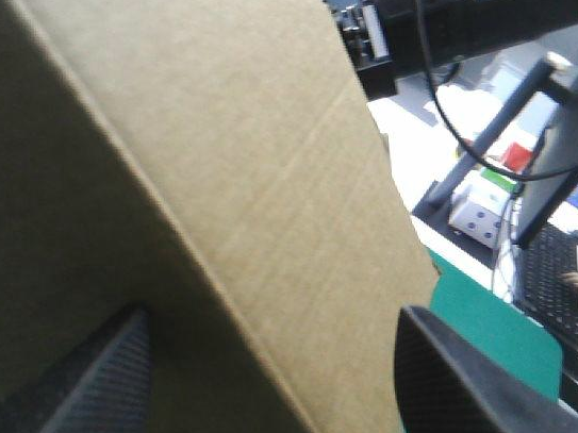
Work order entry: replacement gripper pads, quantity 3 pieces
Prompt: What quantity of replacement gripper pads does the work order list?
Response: 3 pieces

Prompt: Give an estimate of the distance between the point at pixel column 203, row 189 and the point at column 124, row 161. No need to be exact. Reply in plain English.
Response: Somewhere around 2 cm.

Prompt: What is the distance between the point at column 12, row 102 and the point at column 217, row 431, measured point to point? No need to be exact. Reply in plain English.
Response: Best guess: 9 cm.

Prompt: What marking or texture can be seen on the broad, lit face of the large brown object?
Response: The face is mostly plain and smooth, with a faint straight line running along it.

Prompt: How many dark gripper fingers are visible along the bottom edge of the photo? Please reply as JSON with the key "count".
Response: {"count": 2}

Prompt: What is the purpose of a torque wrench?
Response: A torque wrench is used to tighten a fastener to a specified torque.

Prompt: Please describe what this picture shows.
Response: A large brown cardboard-like object fills much of the view, with dark gripper fingers at the lower edge and a green surface, a black arm-like device and assorted items in the background.

